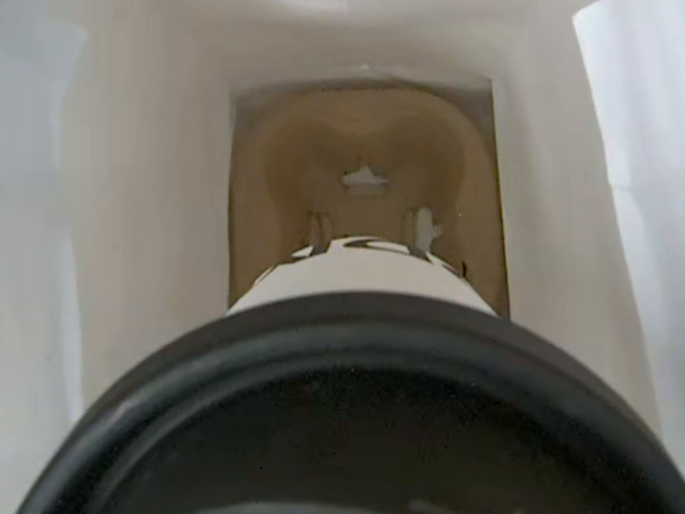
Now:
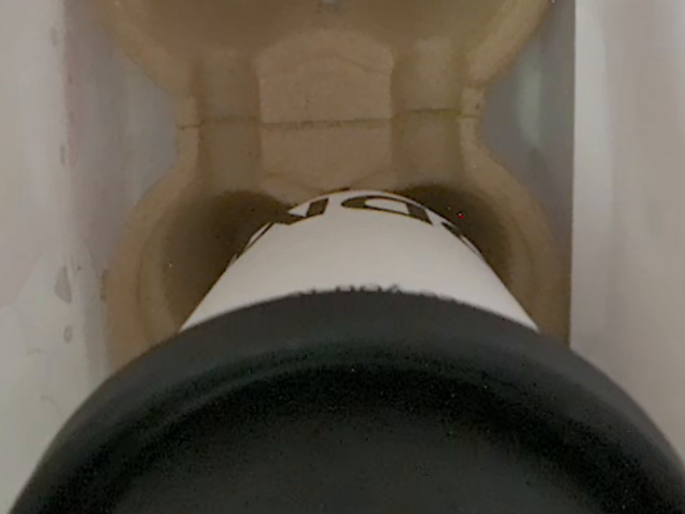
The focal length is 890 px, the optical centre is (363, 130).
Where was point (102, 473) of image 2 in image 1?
on the gripper
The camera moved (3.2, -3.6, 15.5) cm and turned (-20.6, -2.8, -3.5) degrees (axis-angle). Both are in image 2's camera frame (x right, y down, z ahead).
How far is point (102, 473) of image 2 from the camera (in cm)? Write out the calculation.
Match in image 1: it moves with the camera, so can't triangulate
Estimated depth ≈ 9.4 cm
